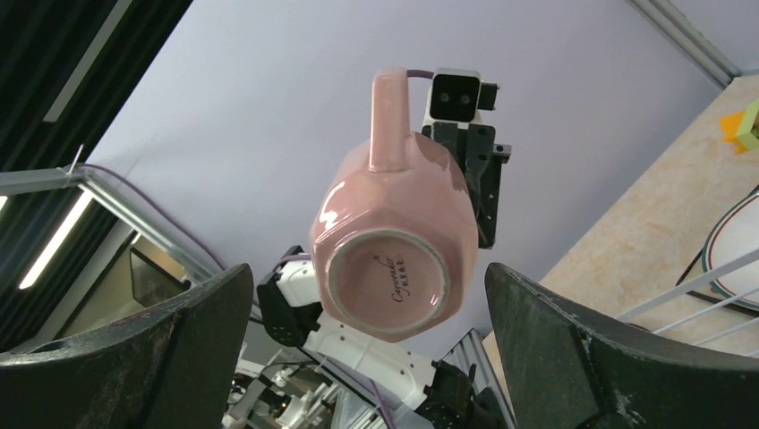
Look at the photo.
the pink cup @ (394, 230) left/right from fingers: right by 9 mm
